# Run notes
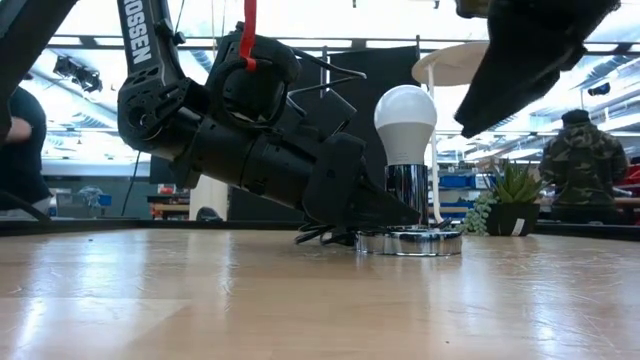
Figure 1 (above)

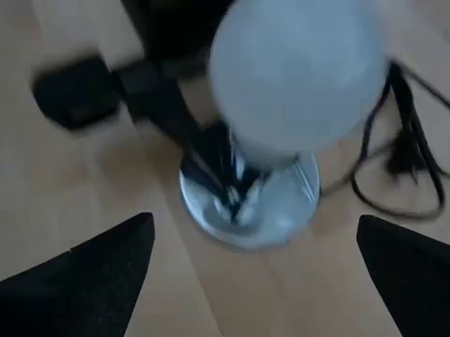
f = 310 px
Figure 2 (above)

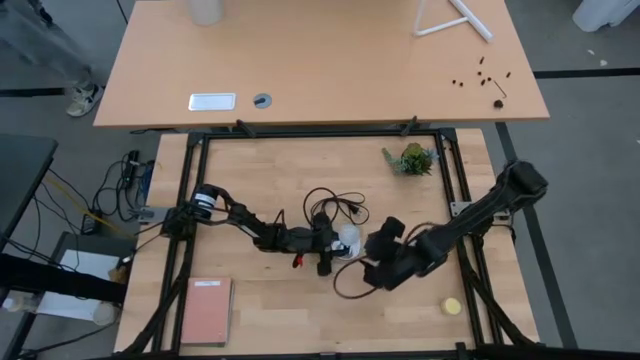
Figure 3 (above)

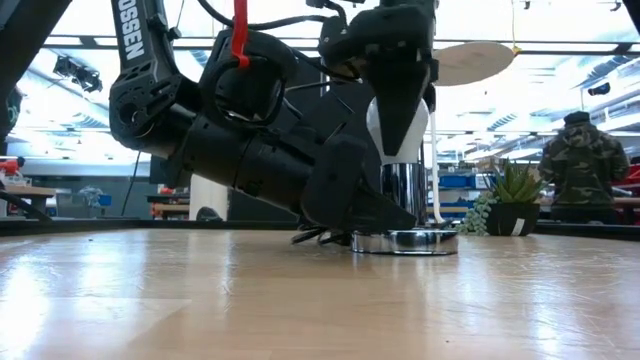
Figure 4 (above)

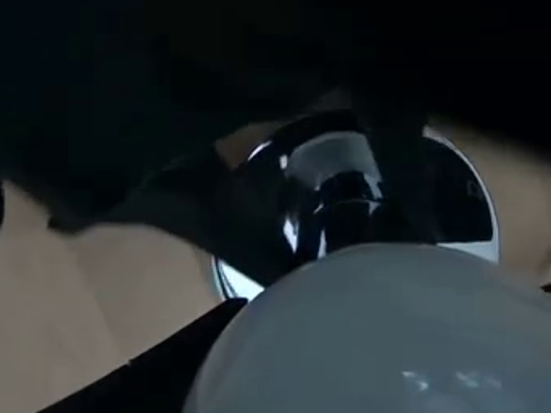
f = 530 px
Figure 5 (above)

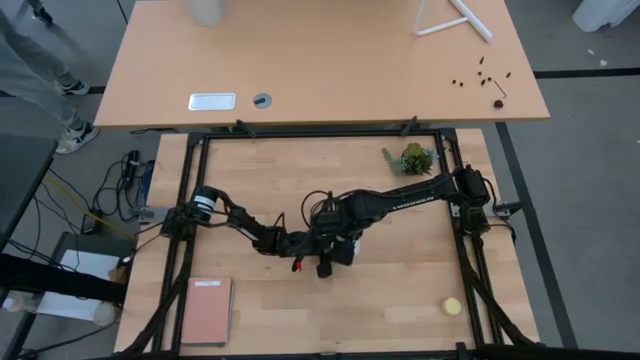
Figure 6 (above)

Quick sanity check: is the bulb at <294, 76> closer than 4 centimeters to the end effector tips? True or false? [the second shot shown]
false

